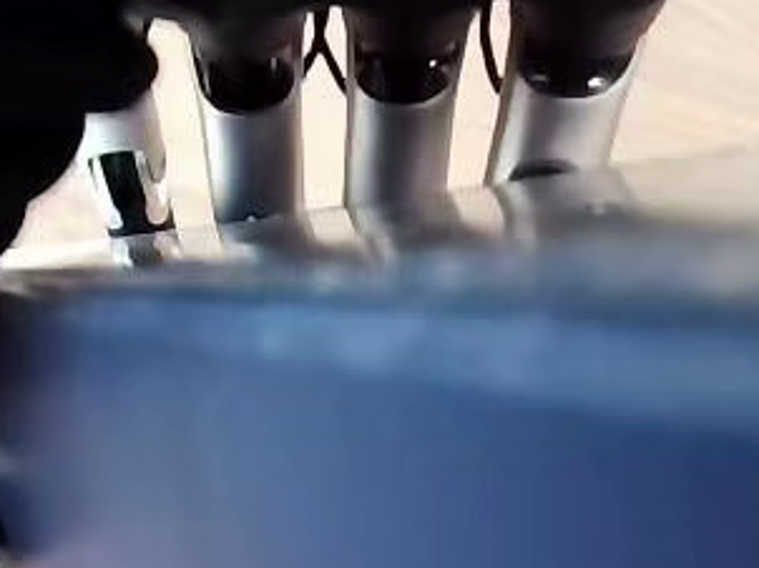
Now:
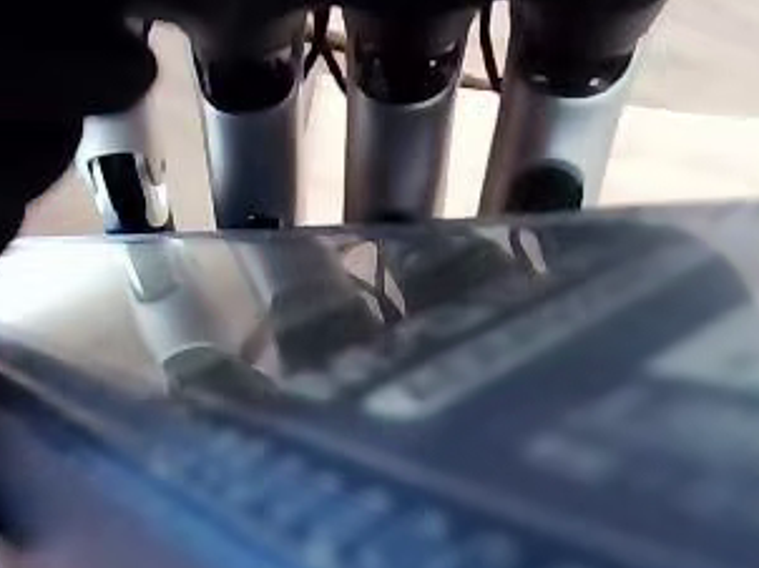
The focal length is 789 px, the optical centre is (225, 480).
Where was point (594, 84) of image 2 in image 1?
on the gripper
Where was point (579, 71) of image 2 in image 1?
on the gripper
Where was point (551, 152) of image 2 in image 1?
on the gripper
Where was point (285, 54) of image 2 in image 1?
on the gripper
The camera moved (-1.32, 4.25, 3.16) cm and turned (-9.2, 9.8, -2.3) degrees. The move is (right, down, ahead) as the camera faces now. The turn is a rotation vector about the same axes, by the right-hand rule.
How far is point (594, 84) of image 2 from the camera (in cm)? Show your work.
In image 1: it moves with the camera, so can't triangulate
Depth by eye ≈ 10.0 cm
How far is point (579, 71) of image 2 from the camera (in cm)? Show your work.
In image 1: it moves with the camera, so can't triangulate
Depth by eye ≈ 9.8 cm
